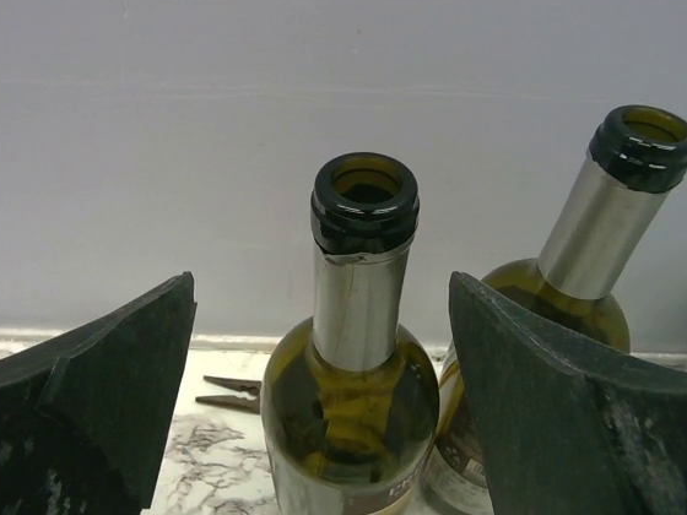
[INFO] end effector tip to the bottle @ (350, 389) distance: 0.04m
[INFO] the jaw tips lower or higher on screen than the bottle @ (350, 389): higher
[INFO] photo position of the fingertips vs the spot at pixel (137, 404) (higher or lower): higher
